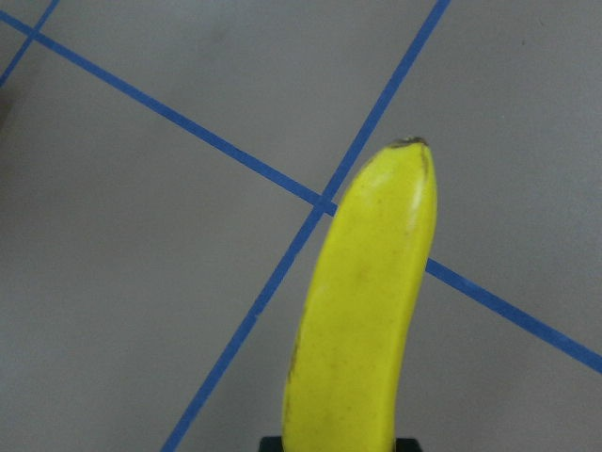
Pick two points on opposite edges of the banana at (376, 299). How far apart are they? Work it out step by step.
Actual size ≈ 3.1 cm
Opposite edges: (309, 287), (413, 306)
Apparent size = √((413 − 309)² + (306 − 287)²) = 106 px
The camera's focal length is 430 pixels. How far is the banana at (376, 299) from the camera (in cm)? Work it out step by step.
Depth = focal length × actual size ÷ apparent size = 430 × 3.1 ÷ 106 = 12.6 cm
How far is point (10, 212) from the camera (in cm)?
43.8
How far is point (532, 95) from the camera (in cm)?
32.7
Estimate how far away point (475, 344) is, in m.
0.301
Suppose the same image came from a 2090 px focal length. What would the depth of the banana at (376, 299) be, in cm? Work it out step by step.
Depth = focal length × actual size ÷ apparent size = 2090 × 3.1 ÷ 106 = 61.1 cm
